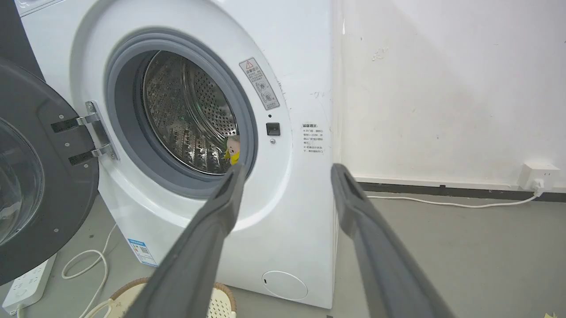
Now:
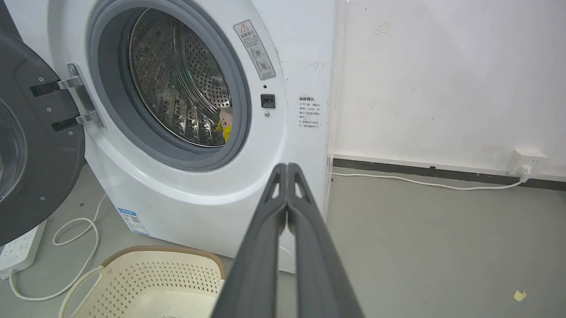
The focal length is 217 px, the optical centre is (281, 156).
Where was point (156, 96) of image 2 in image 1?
[167, 127]
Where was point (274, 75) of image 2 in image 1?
[278, 105]
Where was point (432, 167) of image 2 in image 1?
[442, 185]
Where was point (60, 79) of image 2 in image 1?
[78, 116]
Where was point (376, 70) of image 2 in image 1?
[376, 93]
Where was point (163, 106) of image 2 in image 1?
[173, 137]
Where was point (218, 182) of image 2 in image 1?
hidden
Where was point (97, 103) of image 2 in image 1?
[111, 136]
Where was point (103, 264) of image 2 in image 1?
[112, 297]
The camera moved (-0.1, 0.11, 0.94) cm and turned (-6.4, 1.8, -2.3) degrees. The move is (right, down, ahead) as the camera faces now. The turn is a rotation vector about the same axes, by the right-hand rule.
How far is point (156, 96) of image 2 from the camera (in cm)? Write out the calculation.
In image 1: (167, 127)
Lens distortion: small
With the camera's turn undone = (167, 127) rotated by (6.4, -1.8, 2.3) degrees = (157, 96)
Shift in x = 157 - 156 = 1 px, too small to triangulate
Depth by eye: about 52.8 cm
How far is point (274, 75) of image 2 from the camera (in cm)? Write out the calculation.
In image 1: (278, 105)
Lens distortion: small
With the camera's turn undone = (278, 105) rotated by (6.4, -1.8, 2.3) degrees = (274, 78)
Shift in y = 78 - 75 = 3 px, too small to triangulate
Depth by eye: about 31.5 cm
